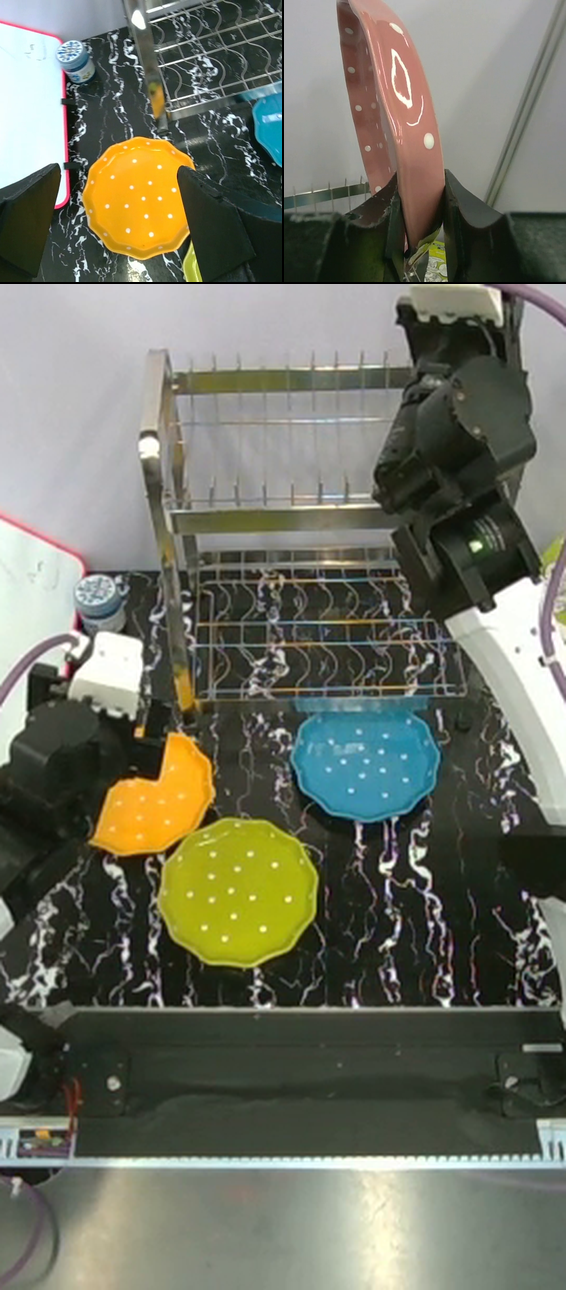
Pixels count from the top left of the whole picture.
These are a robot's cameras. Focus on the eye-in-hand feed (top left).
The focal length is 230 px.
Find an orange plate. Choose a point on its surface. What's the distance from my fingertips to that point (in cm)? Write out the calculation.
Where the fingertips would meet: pixel (118, 172), depth: about 14.9 cm
Orange plate: pixel (139, 200), depth: about 37.8 cm
Forward = object depth - fingertip depth = 37.8 - 14.9 = 22.9 cm
Right of the fingertips: about 3.0 cm
Down from the fingertips: about 7.5 cm
Total distance = sqrt(forward^2 + right^2 + down^2) = sqrt(22.9^2 + 3.0^2 + 7.5^2) = 24.3 cm
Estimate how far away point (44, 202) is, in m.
0.120
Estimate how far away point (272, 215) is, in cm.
7.3
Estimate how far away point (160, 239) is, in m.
0.345
